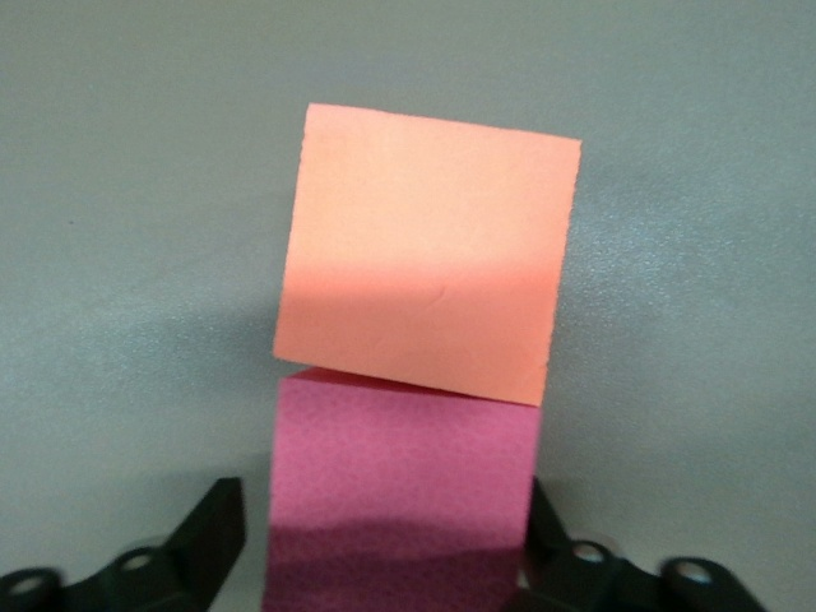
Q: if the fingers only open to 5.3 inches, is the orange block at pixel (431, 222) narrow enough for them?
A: yes
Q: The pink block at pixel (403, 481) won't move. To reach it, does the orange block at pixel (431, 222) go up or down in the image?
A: down
